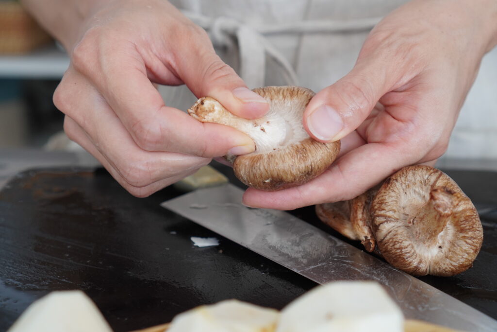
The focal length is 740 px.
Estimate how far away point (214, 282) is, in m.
0.40
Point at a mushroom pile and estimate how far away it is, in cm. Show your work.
Location: (412, 222)
Edge pixels: (317, 205), (482, 235)
Size in the image = √((482 − 317)² + (235 − 205)²) = 168 px
Real size ≈ 9.0 cm
Distance from the camera = focal length × real size ÷ size in the image = 740 × 9.0 ÷ 168 = 39.6 cm
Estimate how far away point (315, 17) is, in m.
0.57
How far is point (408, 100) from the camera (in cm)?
43.8
